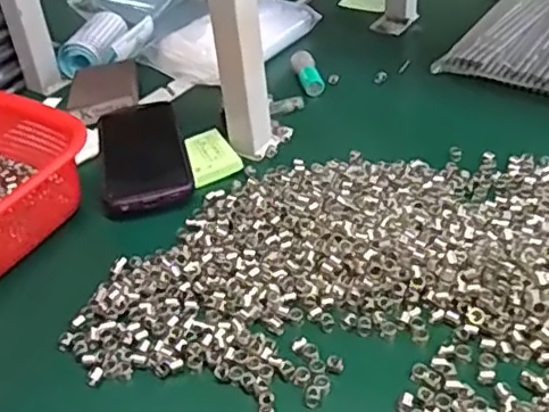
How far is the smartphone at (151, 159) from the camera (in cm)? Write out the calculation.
Edges: (144, 104), (144, 214)
Real size across the view ≈ 10.3 cm
Size in the image = 214 − 104 = 110 px
Focal length ≈ 690 px
Depth = focal length × real size ÷ size in the image = 690 × 10.3 ÷ 110 = 64.6 cm
